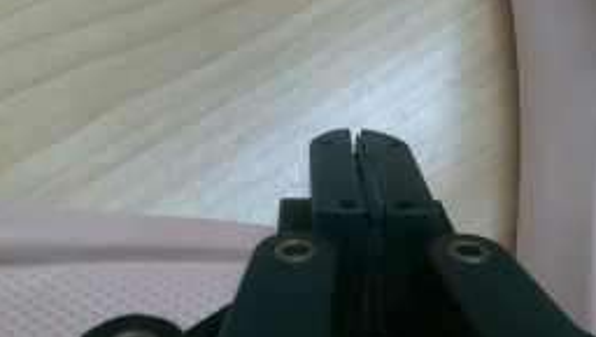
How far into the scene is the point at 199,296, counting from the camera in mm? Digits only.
122
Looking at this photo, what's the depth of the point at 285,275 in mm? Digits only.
70
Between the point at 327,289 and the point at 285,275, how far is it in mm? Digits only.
7
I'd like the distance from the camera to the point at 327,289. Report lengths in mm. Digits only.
67
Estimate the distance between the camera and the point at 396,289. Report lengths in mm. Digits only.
80
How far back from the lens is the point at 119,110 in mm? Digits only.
141
